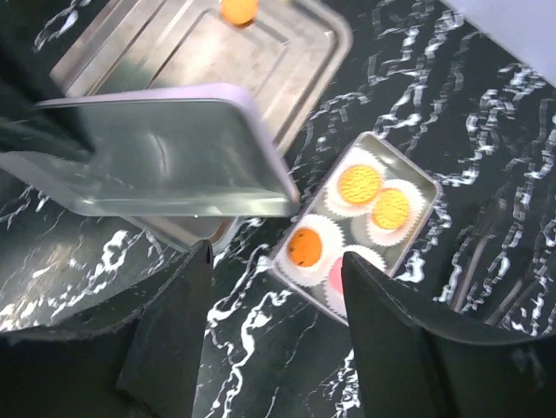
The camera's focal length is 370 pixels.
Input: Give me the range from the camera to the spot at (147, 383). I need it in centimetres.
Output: The depth is 7.9 centimetres.
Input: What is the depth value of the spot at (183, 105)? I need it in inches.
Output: Looks like 6.5 inches.
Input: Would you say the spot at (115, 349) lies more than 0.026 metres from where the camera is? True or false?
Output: true
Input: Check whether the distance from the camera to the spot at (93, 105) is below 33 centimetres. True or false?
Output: true
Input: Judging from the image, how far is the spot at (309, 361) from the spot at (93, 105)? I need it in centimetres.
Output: I get 34.6 centimetres.
